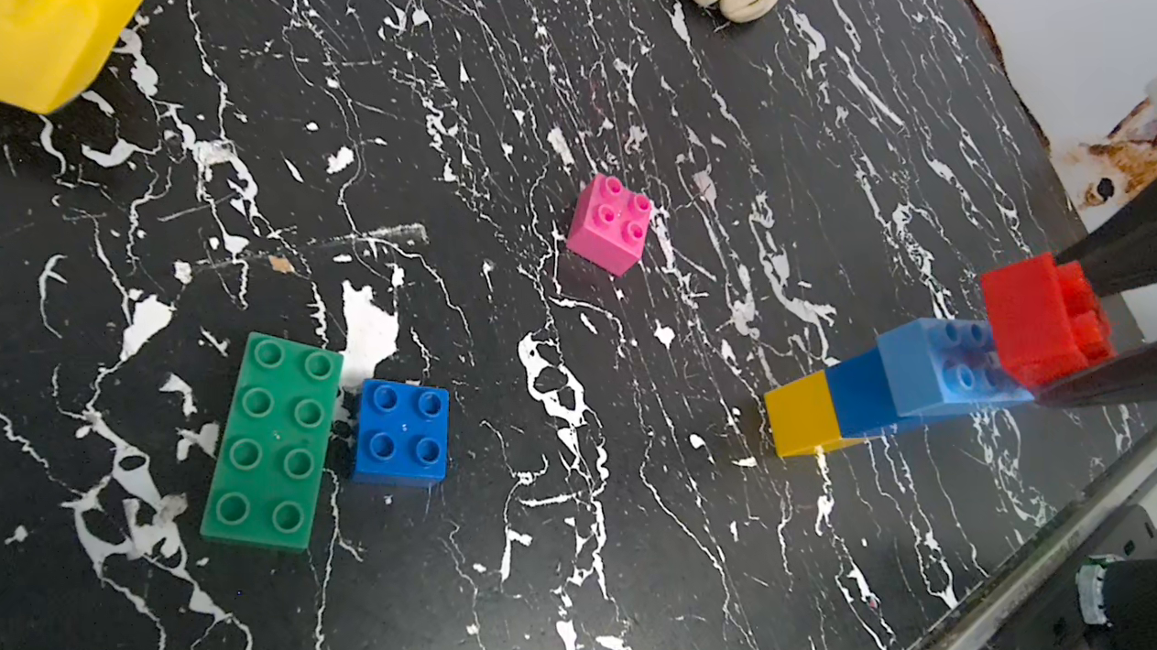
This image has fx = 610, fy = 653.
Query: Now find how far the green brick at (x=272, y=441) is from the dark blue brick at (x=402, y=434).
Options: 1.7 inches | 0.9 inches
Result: 1.7 inches
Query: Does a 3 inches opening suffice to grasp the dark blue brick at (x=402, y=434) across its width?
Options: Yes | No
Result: Yes
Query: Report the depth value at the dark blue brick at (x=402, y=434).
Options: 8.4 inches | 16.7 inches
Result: 8.4 inches
